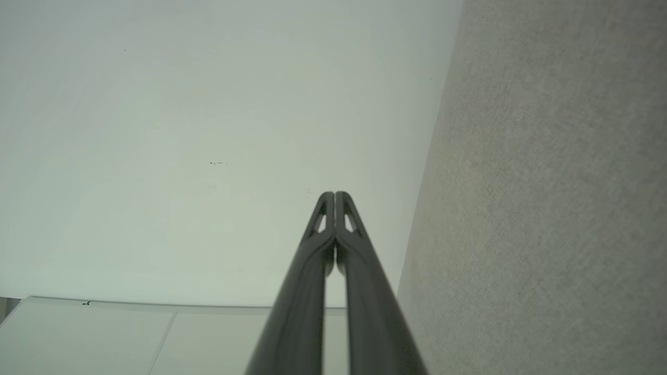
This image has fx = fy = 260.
Which one is closer to the lens, the surface at (222, 344) or the surface at (197, 66), in this image?

The surface at (197, 66) is the nearer one.

Depth of the surface at (84, 274) minus depth of the surface at (97, 39)? A rough figure will do.

I'd say 0.50 m.

Report the depth value at the surface at (443, 48). A rough figure will do.

I'd estimate 0.52 m.

Is it the surface at (573, 321) or the surface at (304, 111) that's farther from the camera?

The surface at (304, 111) lies farther out.

Give an estimate of the distance between the surface at (84, 274) and the surface at (443, 48). A rough figure will do.

That's roughly 1.53 m.

